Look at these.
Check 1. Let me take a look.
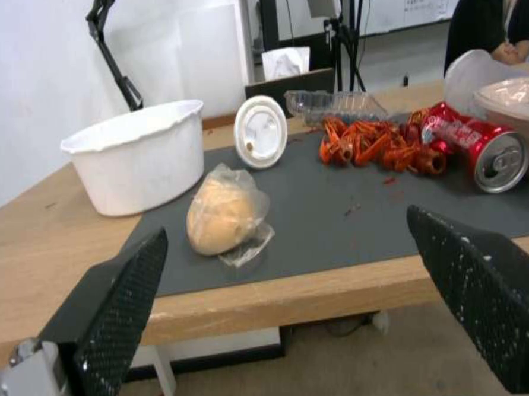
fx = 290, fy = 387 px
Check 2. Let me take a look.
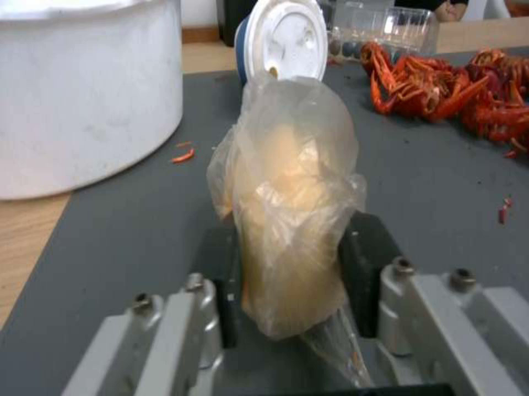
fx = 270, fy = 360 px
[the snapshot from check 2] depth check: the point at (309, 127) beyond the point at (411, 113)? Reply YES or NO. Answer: NO
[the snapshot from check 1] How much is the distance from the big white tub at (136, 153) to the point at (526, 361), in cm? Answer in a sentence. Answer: The big white tub at (136, 153) and the point at (526, 361) sit about 41.0 cm from each other.
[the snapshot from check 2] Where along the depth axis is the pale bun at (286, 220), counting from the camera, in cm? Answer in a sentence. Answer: The estimated depth of the pale bun at (286, 220) from the camera is 9.3 cm.
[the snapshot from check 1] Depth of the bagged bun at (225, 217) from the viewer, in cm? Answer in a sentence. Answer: From where the picture was taken, the bagged bun at (225, 217) is about 29.9 cm away.
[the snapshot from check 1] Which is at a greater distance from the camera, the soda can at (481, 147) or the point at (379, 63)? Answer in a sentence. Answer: Looking at the soda can at (481, 147) and the point at (379, 63), the one further back is the point at (379, 63).
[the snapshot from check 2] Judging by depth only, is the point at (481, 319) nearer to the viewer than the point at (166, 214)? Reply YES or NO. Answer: YES
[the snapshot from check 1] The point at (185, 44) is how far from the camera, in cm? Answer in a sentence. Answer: In camera coordinates, the point at (185, 44) has a depth of 75.5 cm.
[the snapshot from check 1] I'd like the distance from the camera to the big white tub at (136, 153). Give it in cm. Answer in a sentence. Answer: The big white tub at (136, 153) is at a depth of 39.3 cm.
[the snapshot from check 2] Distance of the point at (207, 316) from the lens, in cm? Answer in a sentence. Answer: The estimated depth of the point at (207, 316) from the camera is 8.1 cm.
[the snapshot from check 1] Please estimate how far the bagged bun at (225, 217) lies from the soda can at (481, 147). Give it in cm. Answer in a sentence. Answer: The real-world distance between the bagged bun at (225, 217) and the soda can at (481, 147) is approximately 28.0 cm.
